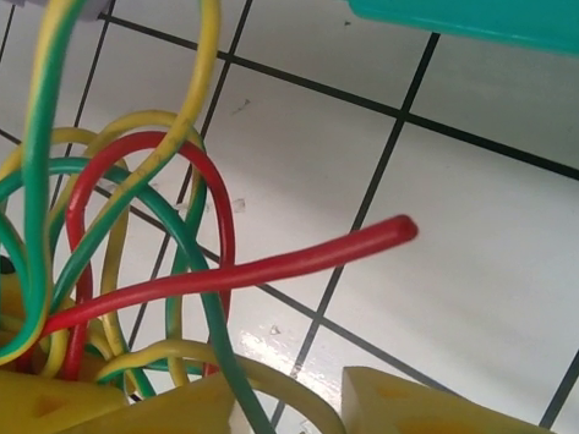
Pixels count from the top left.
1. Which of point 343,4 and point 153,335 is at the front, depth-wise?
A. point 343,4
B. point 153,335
A. point 343,4
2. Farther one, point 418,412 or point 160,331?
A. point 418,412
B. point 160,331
B. point 160,331
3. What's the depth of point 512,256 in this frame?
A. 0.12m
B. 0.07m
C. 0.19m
C. 0.19m
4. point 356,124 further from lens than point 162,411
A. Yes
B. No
A. Yes
